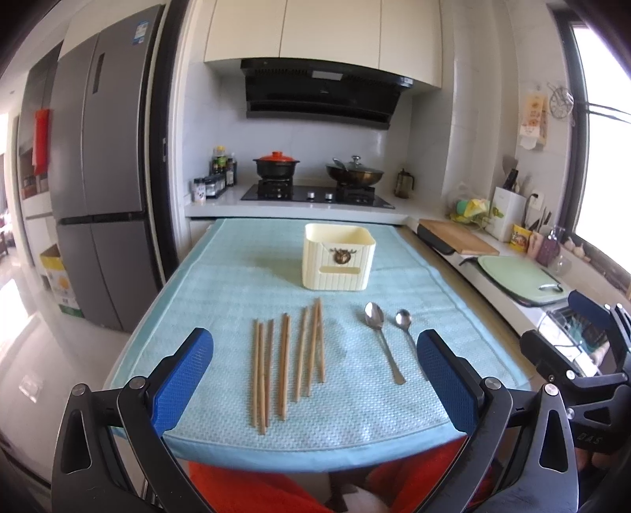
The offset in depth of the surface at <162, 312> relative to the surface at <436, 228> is -42.7 cm.
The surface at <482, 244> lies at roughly 76.8 cm from the camera.
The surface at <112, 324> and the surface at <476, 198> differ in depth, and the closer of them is the surface at <476, 198>.
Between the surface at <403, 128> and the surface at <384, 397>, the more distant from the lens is the surface at <403, 128>.
